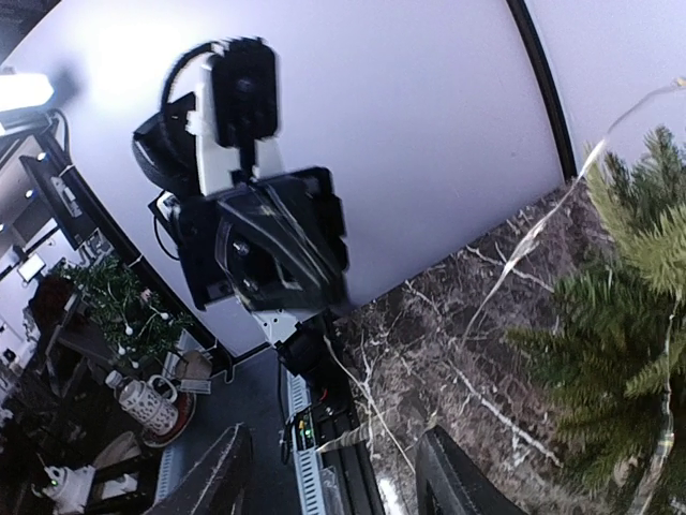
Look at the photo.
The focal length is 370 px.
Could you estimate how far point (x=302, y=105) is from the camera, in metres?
0.669 metres
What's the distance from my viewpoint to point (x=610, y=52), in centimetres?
46.9 centimetres
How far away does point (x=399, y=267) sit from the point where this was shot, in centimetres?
85.9 centimetres
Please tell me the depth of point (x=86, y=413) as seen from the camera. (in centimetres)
273.8 centimetres
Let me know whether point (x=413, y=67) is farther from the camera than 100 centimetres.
No
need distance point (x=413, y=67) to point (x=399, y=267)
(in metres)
0.454 metres
